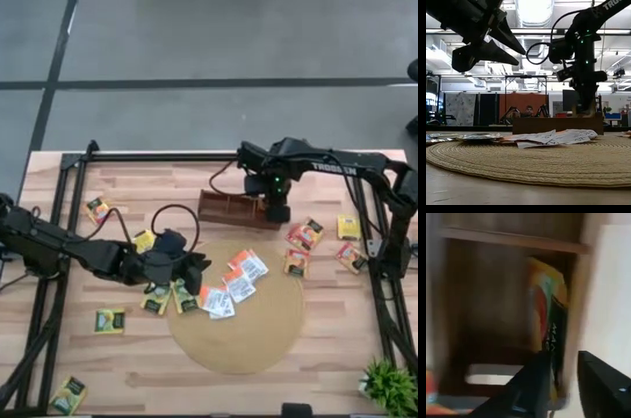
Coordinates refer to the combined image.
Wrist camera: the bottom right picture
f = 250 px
- quick q: the surface at x=480, y=214 farther from cam than the surface at x=567, y=413?
- No.
- Work out which of the surface at x=555, y=220 and the surface at x=579, y=406 is closer to the camera.
- The surface at x=555, y=220.
- How far from the camera would you say the surface at x=615, y=372 is? (Unit: inches) Roughly is fine.
- ~3 inches.
